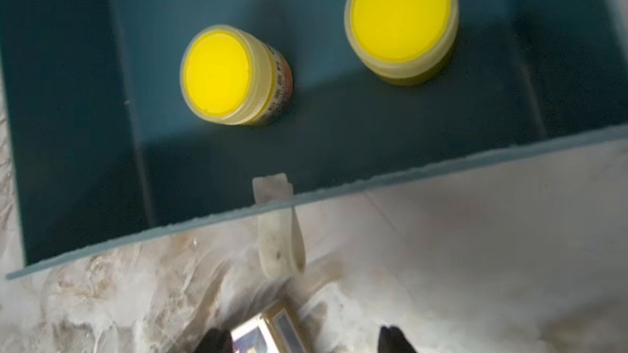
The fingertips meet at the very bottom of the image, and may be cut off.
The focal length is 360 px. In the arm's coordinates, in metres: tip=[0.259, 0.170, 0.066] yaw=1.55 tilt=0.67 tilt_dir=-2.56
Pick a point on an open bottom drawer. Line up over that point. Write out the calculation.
Open bottom drawer: at (38, 46)
Where the gripper would land: (361, 287)
Gap right in the image ≈ -0.124 m
Gap up in the image ≈ 0.090 m
Image right, in the arm's axes = (cos(yaw), sin(yaw)) = (cos(1.55), sin(1.55)) = (0.021, 1.000)
Image up, in the arm's axes = (-sin(yaw), cos(yaw)) = (-1.000, 0.021)
Move = gap right × image right + gap up × image up = -0.124 × (0.021, 1.000) + 0.090 × (-1.000, 0.021) = (-0.093, -0.122) m
Target = tip + move = (0.259, 0.170) + (-0.093, -0.122) = (0.166, 0.048) m
Distance to move = √((-0.093)² + (-0.122)²) = 0.153 m
Lined up before moving (within 0.02 m)? 0.153 ≥ 0.02, so no
